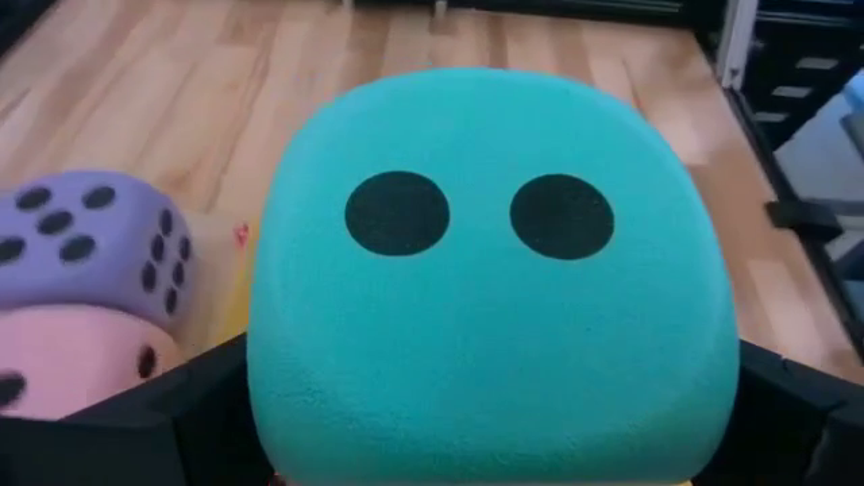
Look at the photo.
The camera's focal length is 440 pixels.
After a quarter turn clockwise of the image, which of the tiny purple die near (95, 230) or the pink die near (83, 351) lies closer to the left edge?
A) the tiny purple die
B) the pink die
Answer: B
Want the pink die near (83, 351) farther from the image centre? Push it from which side, left or right?
A) left
B) right
Answer: B
In an unaltered print of this photo, which half, left or right, should you tell a friend to check for the tiny purple die near (95, 230)?
A) left
B) right
Answer: A
